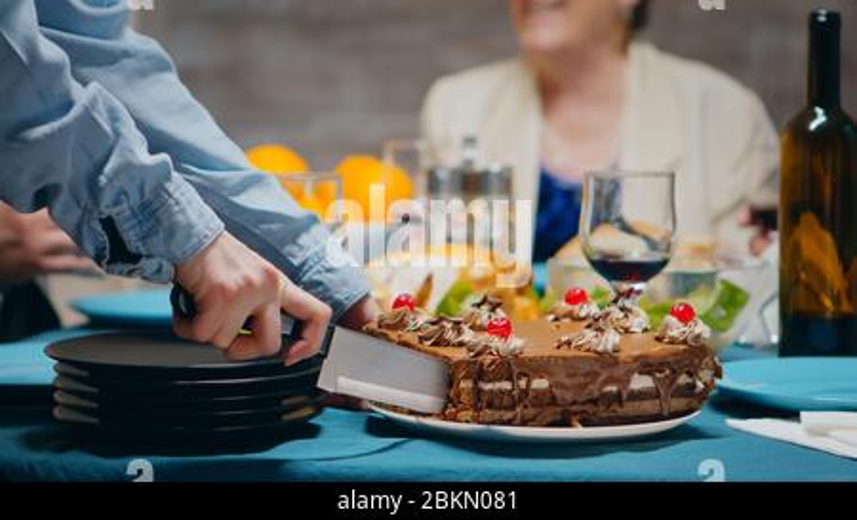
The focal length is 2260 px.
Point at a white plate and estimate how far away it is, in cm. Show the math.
Location: (530, 431)
Edges: (370, 404), (694, 416)
Size in the image = sqrt((694 - 370)**2 + (416 - 404)**2) = 324 px
True size ~ 25.0 cm
Depth = focal length * true size / size in the image = 2260 * 25.0 / 324 = 174.4 cm
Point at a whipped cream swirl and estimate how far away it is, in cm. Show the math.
Location: (593, 341)
Edges: (557, 341), (619, 340)
Size in the image = sqrt((619 - 557)**2 + (341 - 340)**2) = 62 px
True size ~ 4.9 cm
Depth = focal length * true size / size in the image = 2260 * 4.9 / 62 = 178.6 cm
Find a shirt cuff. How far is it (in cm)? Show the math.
Location: (159, 233)
Edges: (101, 263), (208, 206)
Size in the image = sqrt((208 - 101)**2 + (263 - 206)**2) = 121 px
True size ~ 9.2 cm
Depth = focal length * true size / size in the image = 2260 * 9.2 / 121 = 171.8 cm
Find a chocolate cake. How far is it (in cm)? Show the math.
Location: (560, 364)
Edges: (366, 330), (717, 376)
Size in the image = sqrt((717 - 366)**2 + (376 - 330)**2) = 354 px
True size ~ 27.5 cm
Depth = focal length * true size / size in the image = 2260 * 27.5 / 354 = 175.6 cm
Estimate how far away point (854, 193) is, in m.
2.171
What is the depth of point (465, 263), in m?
2.270
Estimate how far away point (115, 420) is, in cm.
175.6
